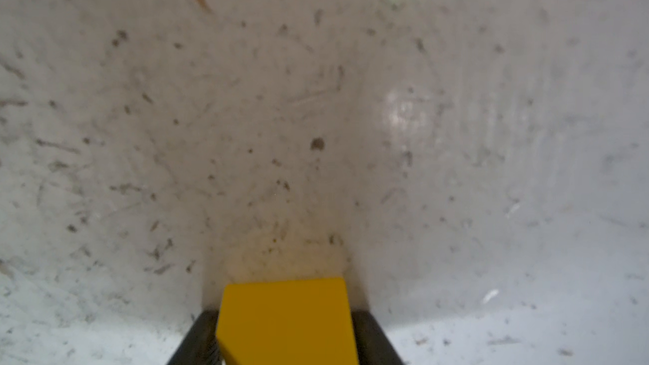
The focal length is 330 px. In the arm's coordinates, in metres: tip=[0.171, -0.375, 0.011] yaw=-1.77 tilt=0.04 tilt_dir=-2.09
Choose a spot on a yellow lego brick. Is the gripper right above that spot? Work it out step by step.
Yellow lego brick: pixel (290, 338)
Going straight down, the gripper lands at: (285, 328)
Error right in the image ≈ 0.001 m
Error up in the image ≈ 0.021 m, ignoring height (the point only appears below the landing spot because of the viewpoint)
Image right, in the arm's axes = (cos(yaw), sin(yaw)) = (cos(-1.77), sin(-1.77)) = (-0.198, -0.980)
Image up, in the arm's axes = (-sin(yaw), cos(yaw)) = (0.980, -0.198)
Move = error right × image right + error up × image up = 0.001 × (-0.198, -0.980) + 0.021 × (0.980, -0.198) = (0.020, -0.005) m
Goal = tip + move = (0.171, -0.375) + (0.020, -0.005) = (0.191, -0.380) m
Distance to move = √(0.020² + (-0.005)²) = 0.021 m
Lined up (within 0.02 m)? 0.021 ≥ 0.02, so no
